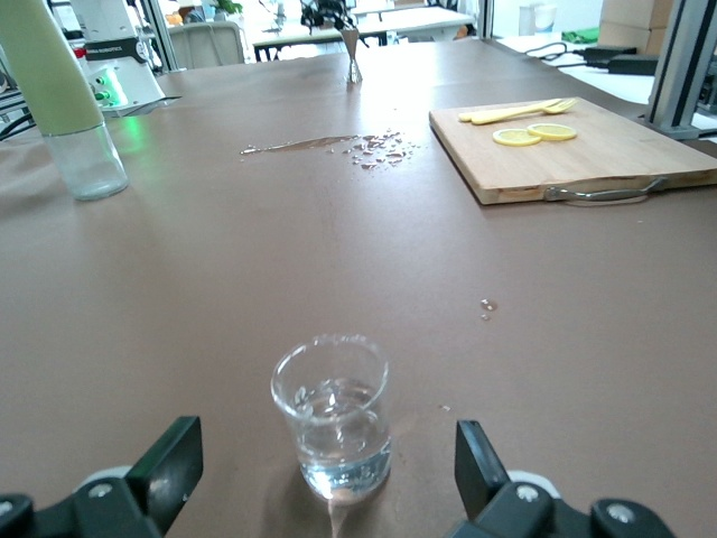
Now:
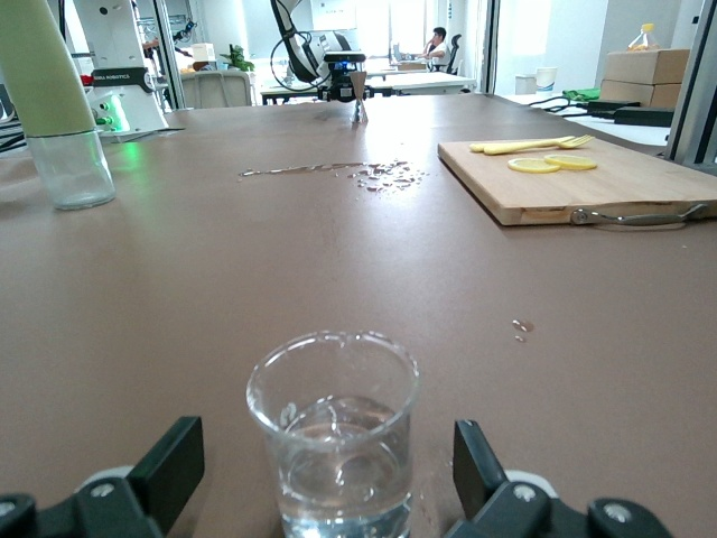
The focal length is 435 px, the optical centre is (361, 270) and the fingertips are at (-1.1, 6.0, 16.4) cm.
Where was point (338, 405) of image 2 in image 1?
[334, 384]
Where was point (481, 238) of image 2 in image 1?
[462, 218]
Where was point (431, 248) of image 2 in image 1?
[418, 230]
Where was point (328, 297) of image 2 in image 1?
[327, 284]
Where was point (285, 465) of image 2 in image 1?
[299, 432]
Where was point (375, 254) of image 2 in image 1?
[368, 239]
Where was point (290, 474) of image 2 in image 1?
[304, 437]
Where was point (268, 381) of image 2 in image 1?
[284, 374]
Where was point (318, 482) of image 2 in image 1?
[324, 442]
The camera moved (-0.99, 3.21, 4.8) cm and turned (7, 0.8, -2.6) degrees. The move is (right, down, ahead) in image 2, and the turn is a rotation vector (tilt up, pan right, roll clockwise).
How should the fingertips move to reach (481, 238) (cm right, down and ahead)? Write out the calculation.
Same point in image 1: (462, 218)
Lens distortion: small
With the camera's turn undone = (462, 218) rotated by (-7, -0.8, 2.6) degrees = (456, 276)
Disparity in y = 276 - 238 = 38 px
Pixels from centre = 276 - 270 = 6 px
Depth = (focal length × move down - pixels from centre × move ahead) / disparity = (435 × 3.21 - 6 × 4.8) / 38 = (1396.35 - 28.8) / 38 = 1367.55 / 38 = 36.0 cm
Right of the camera = (x - centre x) × depth / focal length = (481 - 361) × 36.0 / 435 = 9.9 cm
Down from the camera = (y - centre y) × depth / focal length = (238 - 270) × 36.0 / 435 = -2.6 cm
Offset = (right, down, depth) - fingertips = (9.9, -2.6, 36.0) - (-1.1, 6.0, 16.4) = (11.0, -8.6, 19.6) cm
Is that point where the fingertips would close? no
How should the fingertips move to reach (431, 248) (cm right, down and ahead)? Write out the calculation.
Same point in image 1: (418, 230)
Lens distortion: small
With the camera's turn undone = (418, 230) rotated by (-7, -0.8, 2.6) degrees = (412, 286)
Disparity in y = 286 - 248 = 38 px
Pixels from centre = 286 - 270 = 16 px
Depth = (focal length × move down - pixels from centre × move ahead) / disparity = (435 × 3.21 - 16 × 4.8) / 38 = (1396.35 - 76.8) / 38 = 1319.55 / 38 = 34.7 cm
Right of the camera = (x - centre x) × depth / focal length = (431 - 361) × 34.7 / 435 = 5.6 cm
Down from the camera = (y - centre y) × depth / focal length = (248 - 270) × 34.7 / 435 = -1.8 cm
Offset = (right, down, depth) - fingertips = (5.6, -1.8, 34.7) - (-1.1, 6.0, 16.4) = (6.7, -7.8, 18.3) cm
Is that point where the fingertips would close? no
